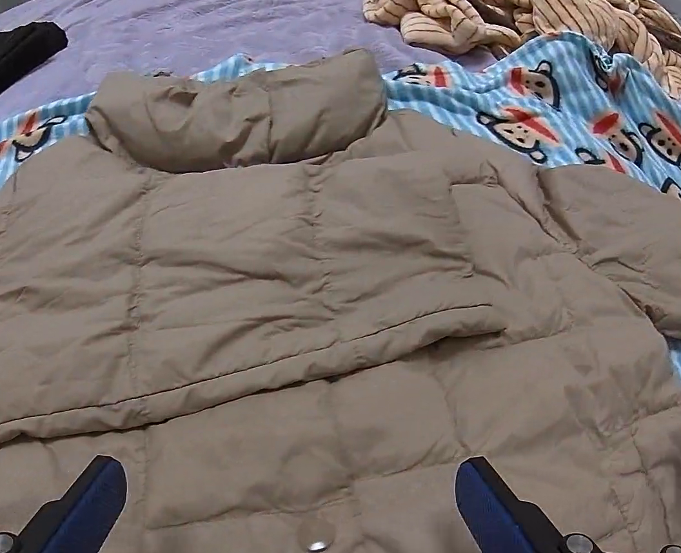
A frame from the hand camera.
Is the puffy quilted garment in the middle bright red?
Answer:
No, the quilted garment is tan.
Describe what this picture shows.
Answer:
A tan puffer jacket lies spread out on top of patterned and plain soft fabrics, with two blue-and-black gripper fingers at the bottom of the view.
How much distance separates the camera from the point @ (x=316, y=546)? I need it in cm. No need to be exact. Say it as you would aloud.
Answer:
Thirteen centimetres
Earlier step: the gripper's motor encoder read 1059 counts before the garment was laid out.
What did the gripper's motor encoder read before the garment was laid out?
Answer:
1059 counts
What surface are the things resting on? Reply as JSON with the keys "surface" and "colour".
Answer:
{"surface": "soft fabric, like a bedspread or blanket", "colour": "light purple"}
between the surface at (x=268, y=445) and the purple bedspread @ (x=220, y=8) which is further from camera
Answer:
The purple bedspread @ (x=220, y=8)
Does the tan quilted puffer jacket @ (x=259, y=265) fall at a range of less than 8.2 centimetres from the camera? Yes or no?
Answer:
No
